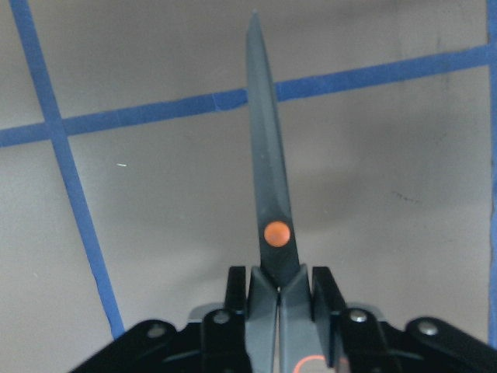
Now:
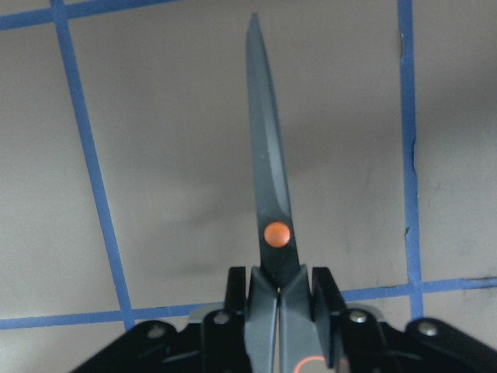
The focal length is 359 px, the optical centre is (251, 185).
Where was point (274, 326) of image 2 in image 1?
moved
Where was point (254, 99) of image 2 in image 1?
moved
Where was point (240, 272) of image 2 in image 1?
on the gripper
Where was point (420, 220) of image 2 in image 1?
out of view
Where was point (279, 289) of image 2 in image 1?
moved
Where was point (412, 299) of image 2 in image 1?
[493, 71]
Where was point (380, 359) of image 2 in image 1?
on the gripper
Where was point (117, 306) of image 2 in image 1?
[41, 116]
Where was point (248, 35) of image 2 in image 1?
moved
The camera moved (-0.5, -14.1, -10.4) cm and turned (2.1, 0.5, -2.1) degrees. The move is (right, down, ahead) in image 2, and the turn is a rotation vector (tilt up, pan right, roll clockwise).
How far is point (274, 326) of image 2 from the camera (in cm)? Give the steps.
Same point in image 1: it moved, so can't triangulate
Estimated depth: about 14.3 cm
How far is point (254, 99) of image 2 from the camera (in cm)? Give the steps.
Same point in image 1: it moved, so can't triangulate
Estimated depth: about 14.0 cm
